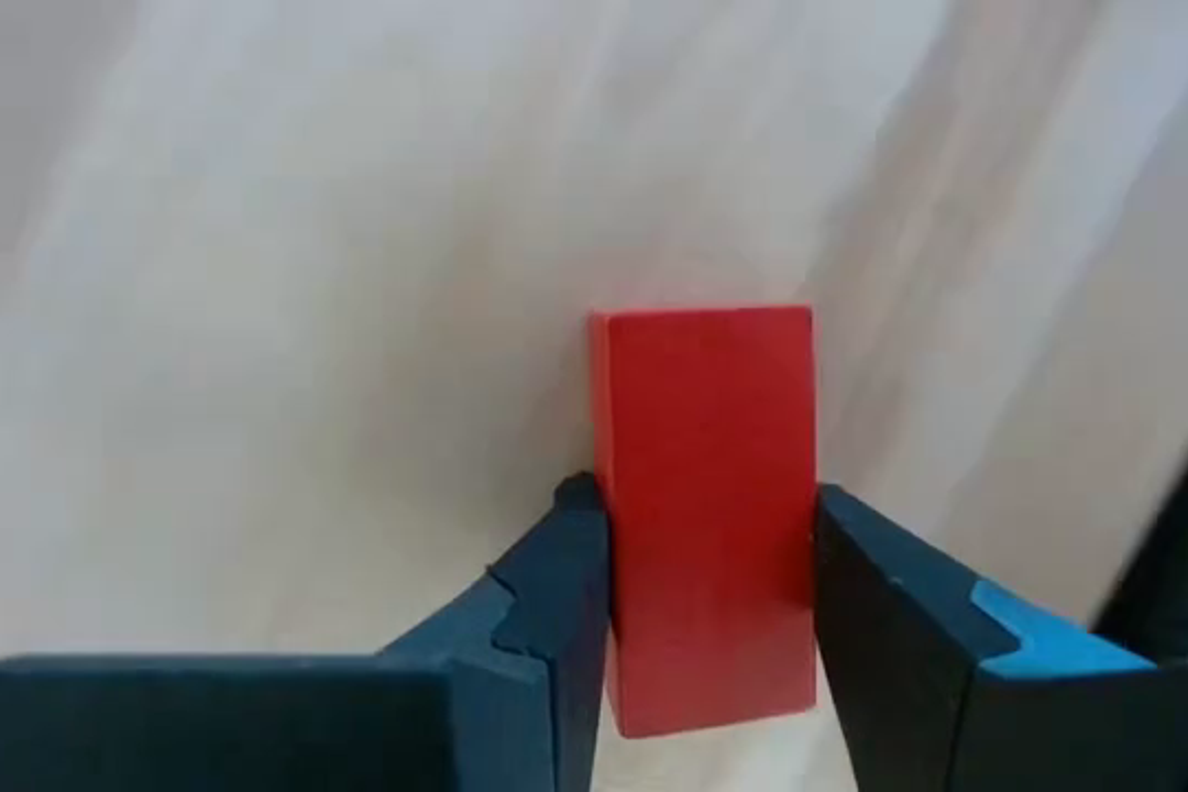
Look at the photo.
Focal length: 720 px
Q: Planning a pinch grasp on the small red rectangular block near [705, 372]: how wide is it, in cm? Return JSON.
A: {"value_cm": 2.7}
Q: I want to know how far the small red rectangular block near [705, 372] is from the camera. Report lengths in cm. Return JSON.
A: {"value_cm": 9.2}
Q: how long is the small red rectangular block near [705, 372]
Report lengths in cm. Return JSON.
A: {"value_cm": 5.6}
